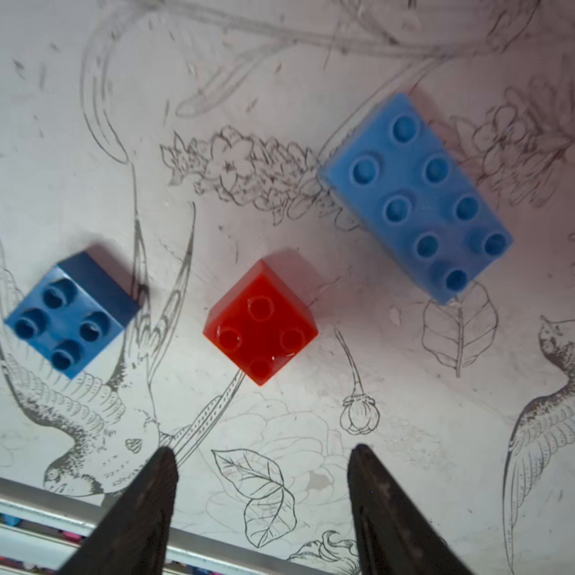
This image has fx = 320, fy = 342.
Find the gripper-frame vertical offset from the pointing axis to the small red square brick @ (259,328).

up: 2.1cm

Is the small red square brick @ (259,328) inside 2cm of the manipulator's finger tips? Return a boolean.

false

